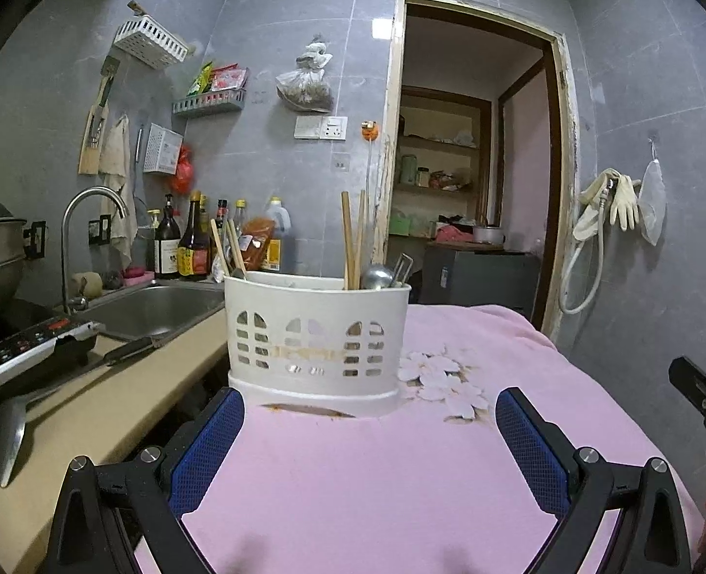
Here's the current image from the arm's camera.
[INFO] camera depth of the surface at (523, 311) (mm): 1361
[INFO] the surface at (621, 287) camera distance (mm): 708
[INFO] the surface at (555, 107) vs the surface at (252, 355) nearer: surface at (252, 355)
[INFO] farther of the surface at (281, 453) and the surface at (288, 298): surface at (288, 298)
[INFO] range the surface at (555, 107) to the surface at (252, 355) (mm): 1407
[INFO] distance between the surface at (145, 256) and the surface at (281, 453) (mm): 898
